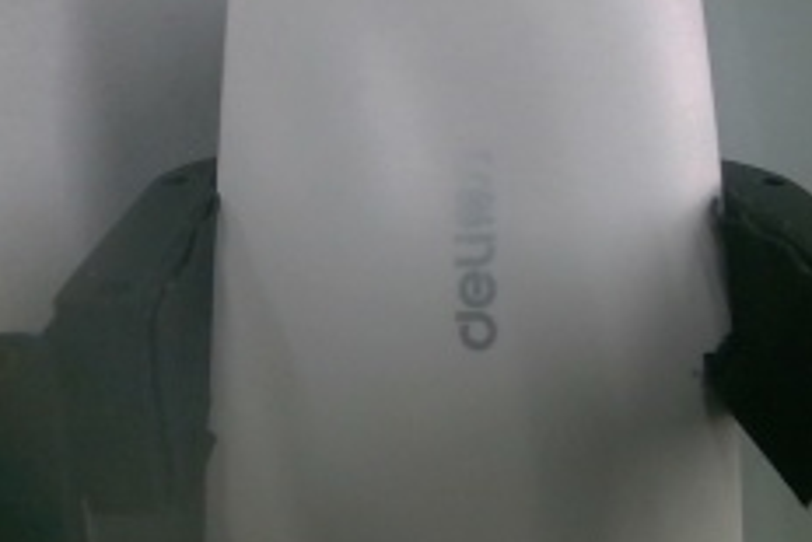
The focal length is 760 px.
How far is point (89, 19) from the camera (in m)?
0.12
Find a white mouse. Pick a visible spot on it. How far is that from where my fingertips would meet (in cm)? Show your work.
Where the fingertips would meet: at (457, 222), depth ~ 11.2 cm
White mouse: at (474, 435), depth ~ 7.2 cm
Ahead = object depth - fingertip depth = 7.2 - 11.2 = -4.0 cm
Right of the fingertips ~ -0.2 cm
Down from the fingertips ~ 1.7 cm
Straight-line distance = sqrt(ahead**2 + right**2 + down**2) = sqrt((-4.0)**2 + (-0.2)**2 + 1.7**2) = 4.4 cm
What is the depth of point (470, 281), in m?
0.07
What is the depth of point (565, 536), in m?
0.07
